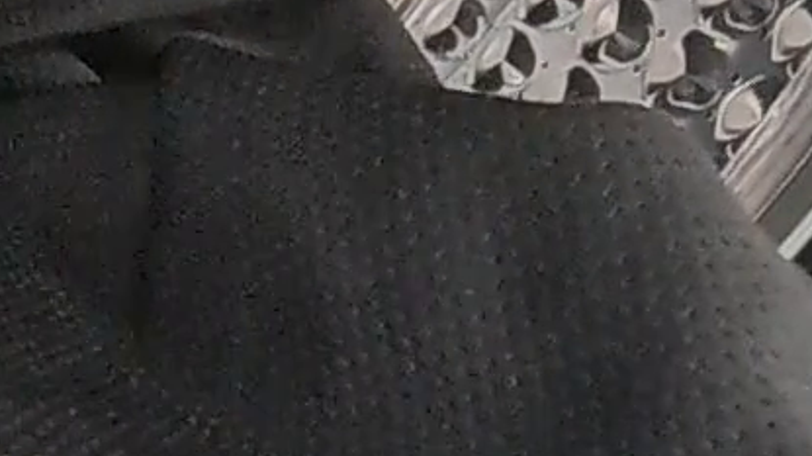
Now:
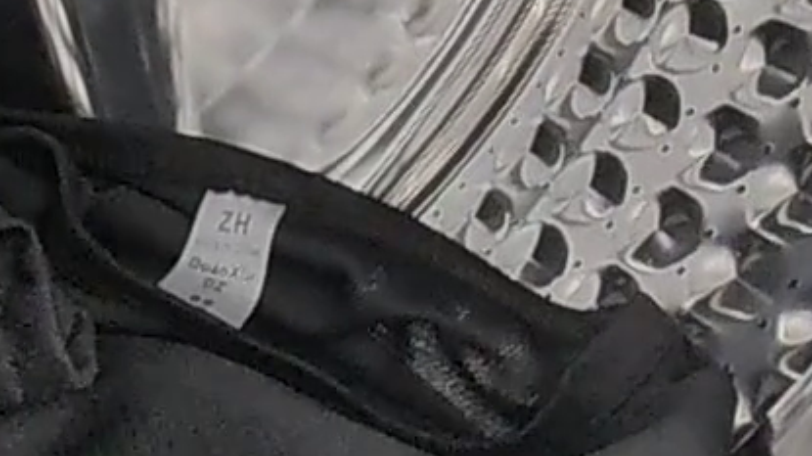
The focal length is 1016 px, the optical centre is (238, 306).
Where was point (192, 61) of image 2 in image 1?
out of view
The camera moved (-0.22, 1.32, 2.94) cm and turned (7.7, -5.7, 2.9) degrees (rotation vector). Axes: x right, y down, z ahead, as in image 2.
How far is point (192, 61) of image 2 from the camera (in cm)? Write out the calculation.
Same point in image 1: out of view, so can't triangulate
Depth ≈ 27.9 cm
